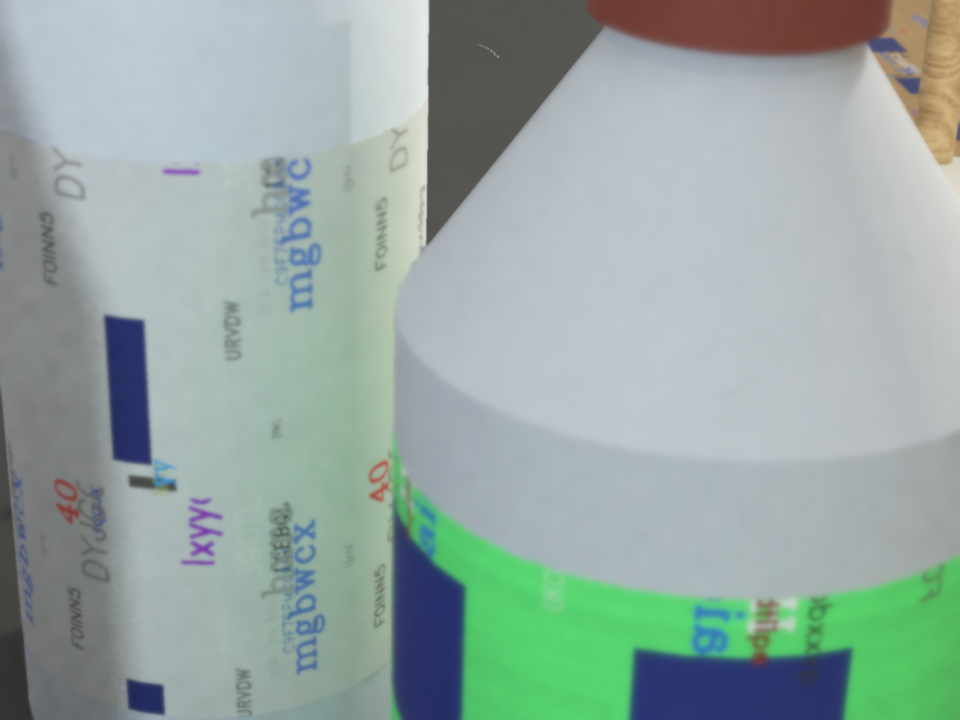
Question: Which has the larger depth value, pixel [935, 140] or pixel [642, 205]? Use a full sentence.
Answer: For pixel [935, 140] versus pixel [642, 205], the deeper object is pixel [935, 140].

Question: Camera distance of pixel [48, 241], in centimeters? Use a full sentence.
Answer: The depth of pixel [48, 241] is 26.6 centimeters.

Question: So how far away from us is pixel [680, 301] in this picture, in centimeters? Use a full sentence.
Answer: Pixel [680, 301] lies at roughly 18.4 centimeters from the camera.

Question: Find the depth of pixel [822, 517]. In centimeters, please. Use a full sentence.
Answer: Measured from the camera, pixel [822, 517] is 18.5 centimeters away.

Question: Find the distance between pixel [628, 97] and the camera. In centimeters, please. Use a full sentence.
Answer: Looking through the camera, pixel [628, 97] is about 19.1 centimeters away.

